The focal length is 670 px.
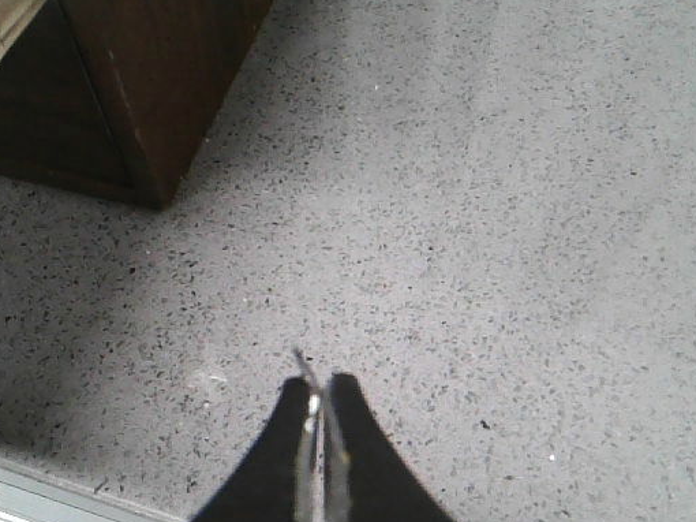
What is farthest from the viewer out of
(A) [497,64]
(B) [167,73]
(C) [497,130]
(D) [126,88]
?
(A) [497,64]

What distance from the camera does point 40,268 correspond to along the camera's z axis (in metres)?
0.300

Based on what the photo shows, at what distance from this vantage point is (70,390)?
271 mm

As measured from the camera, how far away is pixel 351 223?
12.38 inches

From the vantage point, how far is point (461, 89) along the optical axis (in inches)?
14.29

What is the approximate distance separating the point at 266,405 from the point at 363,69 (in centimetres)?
19.9

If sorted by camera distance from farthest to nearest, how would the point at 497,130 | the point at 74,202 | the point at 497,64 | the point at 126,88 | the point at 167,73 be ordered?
the point at 497,64, the point at 497,130, the point at 74,202, the point at 167,73, the point at 126,88

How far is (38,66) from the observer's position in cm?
24.8

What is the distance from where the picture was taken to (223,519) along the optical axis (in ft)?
0.240

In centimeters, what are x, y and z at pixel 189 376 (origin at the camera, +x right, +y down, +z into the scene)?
(-6.5, 4.7, 27.4)

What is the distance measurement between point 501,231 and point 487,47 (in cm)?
12.9

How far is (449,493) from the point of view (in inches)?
9.85

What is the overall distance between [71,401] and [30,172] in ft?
0.385

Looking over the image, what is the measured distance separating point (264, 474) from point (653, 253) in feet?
0.875

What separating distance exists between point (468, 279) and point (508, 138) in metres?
0.088

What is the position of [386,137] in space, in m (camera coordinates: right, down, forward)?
(0.020, -0.064, 0.344)

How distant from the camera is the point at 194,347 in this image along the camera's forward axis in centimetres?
28.0

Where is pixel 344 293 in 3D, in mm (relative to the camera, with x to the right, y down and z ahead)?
(-2, 14, 294)

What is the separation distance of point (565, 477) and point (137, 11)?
0.234 m

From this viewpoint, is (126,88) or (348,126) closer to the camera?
(126,88)

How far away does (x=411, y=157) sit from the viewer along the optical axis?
0.337 m

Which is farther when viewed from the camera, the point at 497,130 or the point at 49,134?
the point at 497,130
